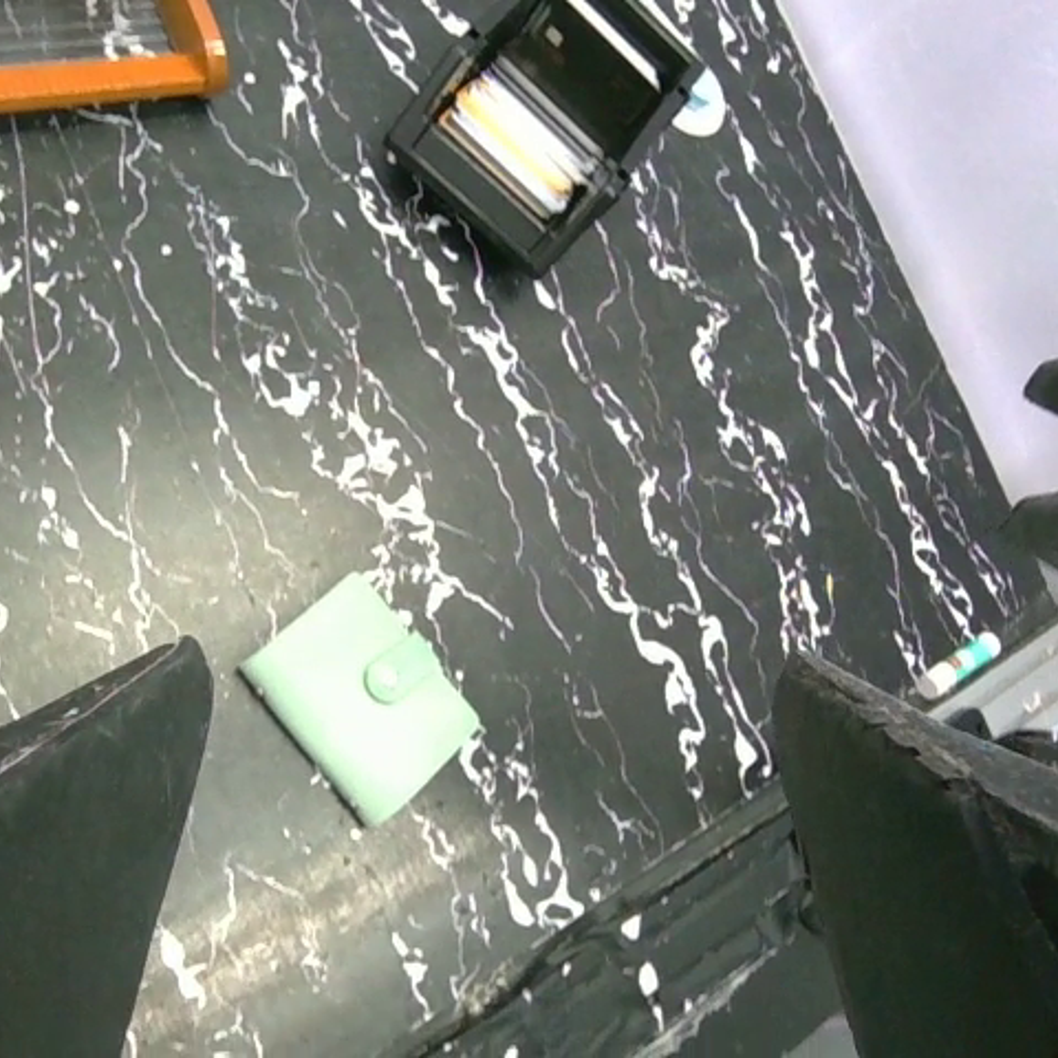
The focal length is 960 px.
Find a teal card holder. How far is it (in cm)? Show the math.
Pixel: (349, 682)
Opposite edges: (300, 618), (433, 777)
Span in the image = sqrt((433 - 300)^2 + (777 - 618)^2) = 207 px
Actual span ≈ 10.4 cm
Depth = focal length * actual span / span in the image = 960 * 10.4 / 207 = 48.2 cm
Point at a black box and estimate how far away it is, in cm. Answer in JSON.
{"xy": [602, 104], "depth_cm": 62.4}
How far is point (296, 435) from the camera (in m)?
0.507
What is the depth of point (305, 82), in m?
0.560
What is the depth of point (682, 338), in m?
0.647
